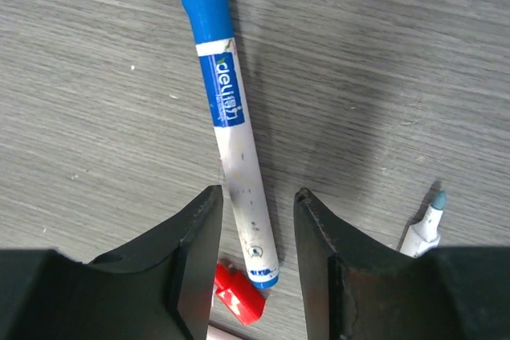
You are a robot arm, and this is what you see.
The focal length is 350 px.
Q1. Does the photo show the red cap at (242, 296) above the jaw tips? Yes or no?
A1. no

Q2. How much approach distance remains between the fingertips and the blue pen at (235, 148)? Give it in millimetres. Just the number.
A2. 7

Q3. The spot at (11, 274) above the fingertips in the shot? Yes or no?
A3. no

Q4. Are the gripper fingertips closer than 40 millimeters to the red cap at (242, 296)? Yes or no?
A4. no

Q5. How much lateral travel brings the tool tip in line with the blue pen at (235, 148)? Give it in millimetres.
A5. left 7

